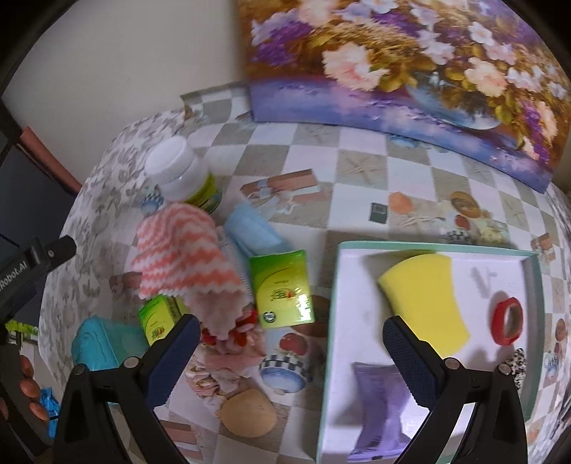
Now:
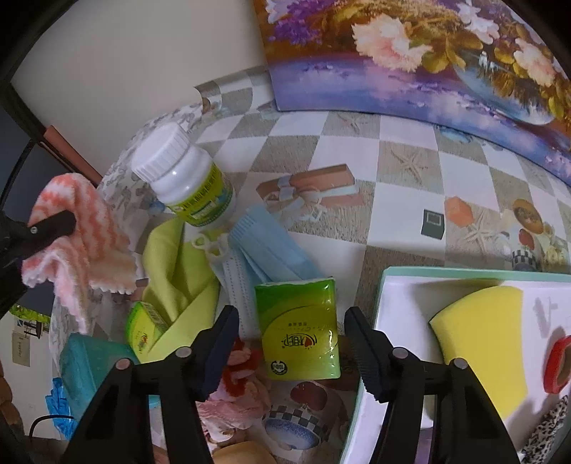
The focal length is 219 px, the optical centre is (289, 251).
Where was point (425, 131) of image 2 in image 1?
[377, 140]
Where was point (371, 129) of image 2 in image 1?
[332, 139]
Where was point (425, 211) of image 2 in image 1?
[373, 203]
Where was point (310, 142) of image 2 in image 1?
[282, 150]
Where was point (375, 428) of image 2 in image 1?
[348, 367]
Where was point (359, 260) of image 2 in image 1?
[323, 239]
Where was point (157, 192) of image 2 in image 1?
[165, 193]
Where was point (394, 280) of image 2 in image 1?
[347, 251]
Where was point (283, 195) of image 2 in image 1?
[263, 194]
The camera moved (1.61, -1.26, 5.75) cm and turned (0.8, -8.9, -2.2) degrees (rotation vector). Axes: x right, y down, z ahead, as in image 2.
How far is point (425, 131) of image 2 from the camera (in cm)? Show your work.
In image 1: (377, 140)
Lens distortion: too large to triangulate
Estimated depth: about 18.7 cm
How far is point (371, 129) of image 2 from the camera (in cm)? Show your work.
In image 1: (332, 139)
Lens distortion: too large to triangulate
Estimated depth: about 20.6 cm
